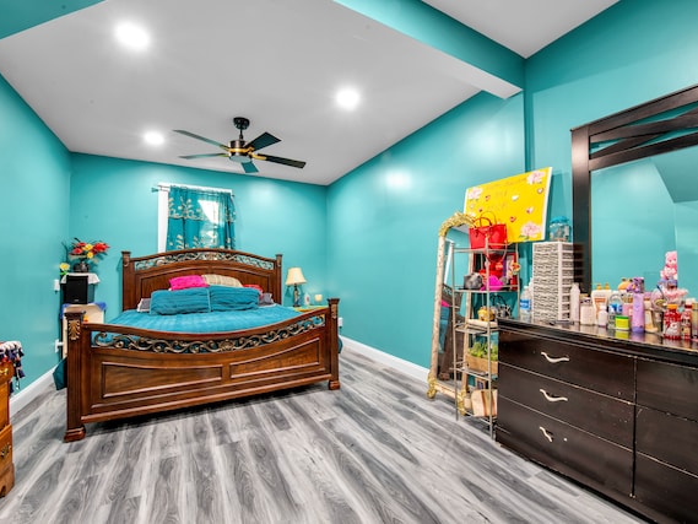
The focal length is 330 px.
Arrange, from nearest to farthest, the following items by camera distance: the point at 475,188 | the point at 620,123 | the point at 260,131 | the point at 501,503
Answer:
the point at 501,503 < the point at 620,123 < the point at 475,188 < the point at 260,131

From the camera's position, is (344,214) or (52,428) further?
(344,214)

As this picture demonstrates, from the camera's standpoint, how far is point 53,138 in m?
3.75

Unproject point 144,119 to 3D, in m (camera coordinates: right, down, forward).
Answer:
(-2.06, -1.44, 3.42)

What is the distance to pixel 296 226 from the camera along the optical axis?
5.62 metres

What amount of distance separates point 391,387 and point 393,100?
273cm

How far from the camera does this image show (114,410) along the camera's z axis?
95.5 inches

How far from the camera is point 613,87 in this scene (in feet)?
6.42

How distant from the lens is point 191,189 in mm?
4833

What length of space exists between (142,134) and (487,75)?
3608mm

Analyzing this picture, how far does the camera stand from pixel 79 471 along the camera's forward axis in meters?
1.96

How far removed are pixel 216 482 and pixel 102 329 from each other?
4.52ft

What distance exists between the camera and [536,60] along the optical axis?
7.93 ft

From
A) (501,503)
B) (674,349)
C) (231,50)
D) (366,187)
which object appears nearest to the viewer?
(674,349)

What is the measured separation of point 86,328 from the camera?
2.36 meters

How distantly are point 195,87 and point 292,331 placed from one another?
226 centimetres

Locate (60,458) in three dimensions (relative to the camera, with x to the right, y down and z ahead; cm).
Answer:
(-176, 120, 210)

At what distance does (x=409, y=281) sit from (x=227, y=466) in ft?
8.05

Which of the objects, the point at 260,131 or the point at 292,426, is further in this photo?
the point at 260,131

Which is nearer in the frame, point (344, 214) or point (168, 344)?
point (168, 344)

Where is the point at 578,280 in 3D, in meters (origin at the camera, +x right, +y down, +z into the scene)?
(1.51, 0.12, 2.08)

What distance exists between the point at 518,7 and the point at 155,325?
3.64 meters

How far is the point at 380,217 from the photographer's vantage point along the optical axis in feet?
14.0
